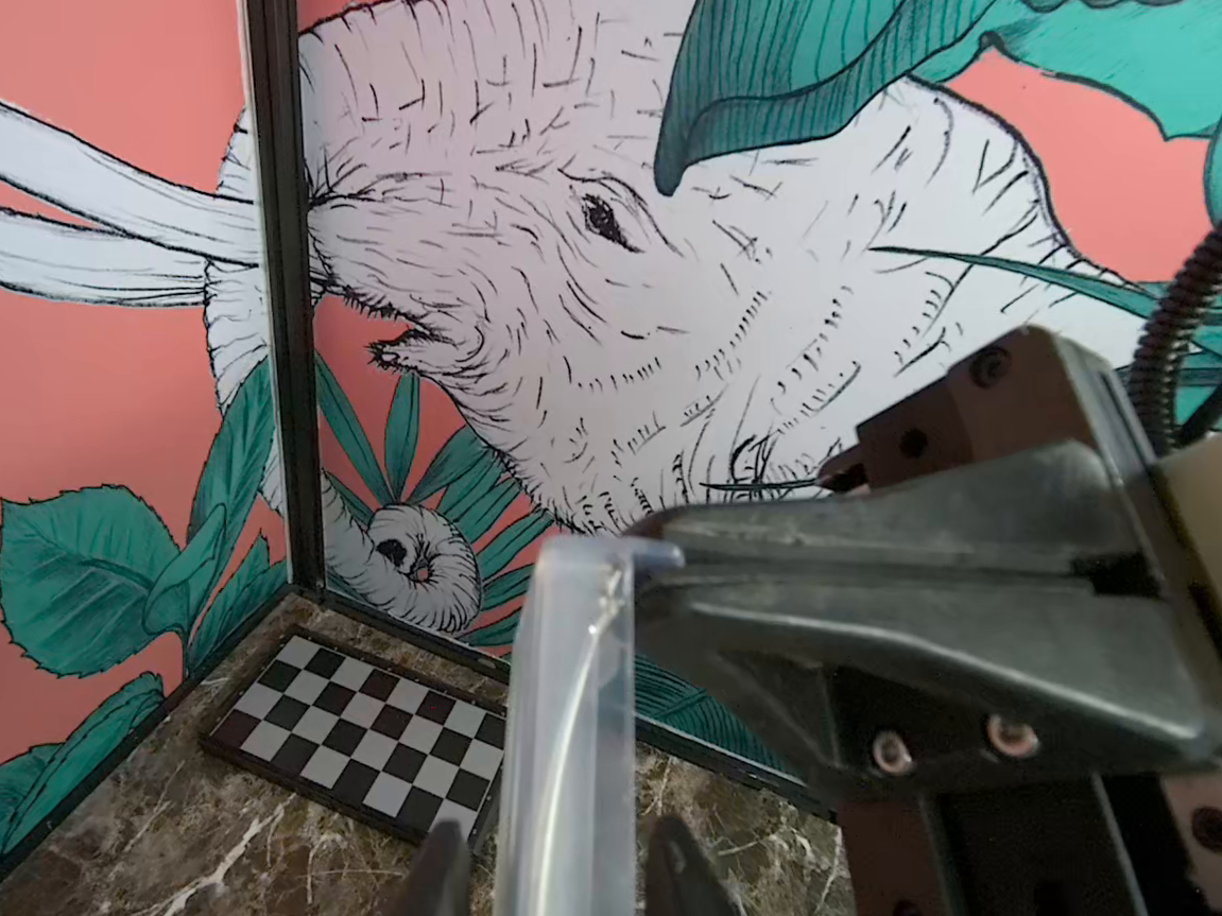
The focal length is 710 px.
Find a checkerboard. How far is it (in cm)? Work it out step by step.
Location: (369, 739)
Edges: (336, 807), (387, 670)
Size in the image = √((387 - 336)² + (807 - 670)²) = 146 px
Physical size ≈ 13.3 cm
Distance from the camera = focal length · physical size / size in the image = 710 · 13.3 / 146 = 64.7 cm
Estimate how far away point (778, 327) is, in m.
0.572
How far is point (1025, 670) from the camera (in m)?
0.097
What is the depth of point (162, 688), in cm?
73.9
